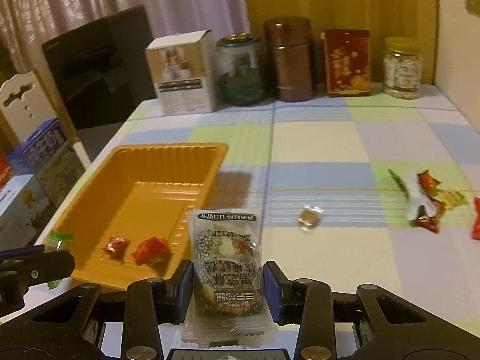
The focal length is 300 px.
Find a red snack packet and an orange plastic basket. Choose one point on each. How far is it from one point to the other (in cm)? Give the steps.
Red snack packet: at (154, 250), depth ≈ 35.0 cm
Orange plastic basket: at (141, 194), depth ≈ 50.1 cm
Difference in the image plane ≈ 9.1 cm
Depth difference = 50.1 - 35.0 = 15.1 cm
Total distance = √(difference in the image plane² + depth difference²) = √(9.1² + 15.1²) = 17.6 cm
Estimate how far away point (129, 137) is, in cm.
68.1
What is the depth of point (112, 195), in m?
0.478
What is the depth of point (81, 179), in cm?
57.9
